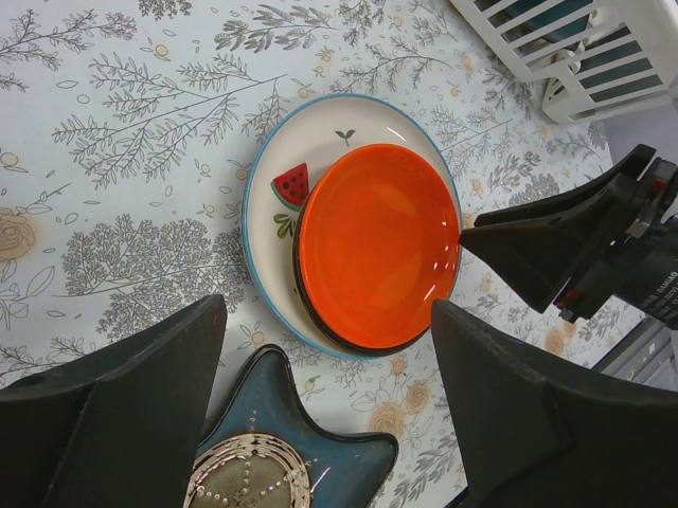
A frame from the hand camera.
### Is the end effector positioned to the right of the orange-red plate at pixel (377, 238)?
No

### If the goal is to move the gripper away from the watermelon slice, is the correct sideways direction left or right?
Right

### If I nudge the gripper to the left, will it move away from the wider white plate at pixel (307, 138)?
No

